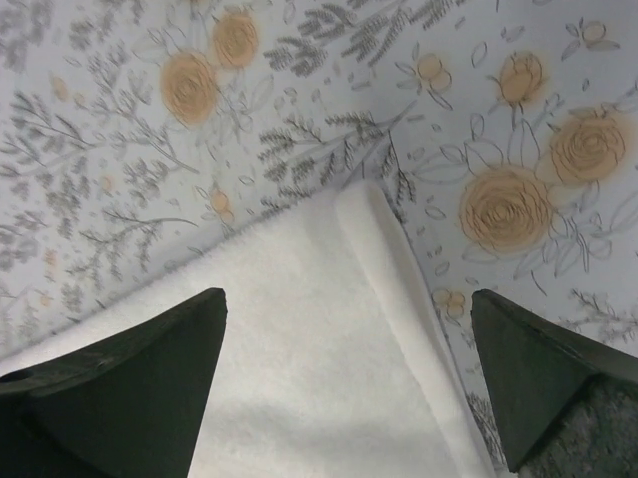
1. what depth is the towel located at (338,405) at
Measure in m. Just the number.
0.25
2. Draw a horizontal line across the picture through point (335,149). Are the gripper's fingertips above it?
no
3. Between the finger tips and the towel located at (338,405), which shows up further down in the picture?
the towel located at (338,405)
